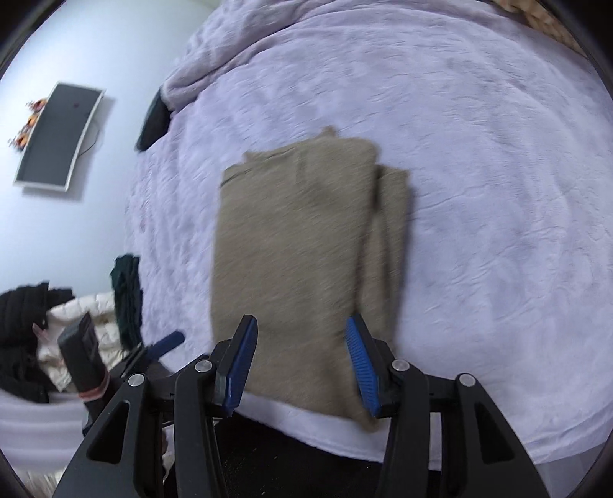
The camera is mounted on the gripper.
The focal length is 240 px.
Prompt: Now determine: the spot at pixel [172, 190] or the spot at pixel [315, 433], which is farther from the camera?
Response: the spot at pixel [172, 190]

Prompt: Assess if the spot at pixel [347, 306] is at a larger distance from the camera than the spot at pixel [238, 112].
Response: no

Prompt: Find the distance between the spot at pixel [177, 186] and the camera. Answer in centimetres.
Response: ~41.8cm

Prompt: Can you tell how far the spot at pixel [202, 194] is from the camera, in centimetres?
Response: ~35.8cm

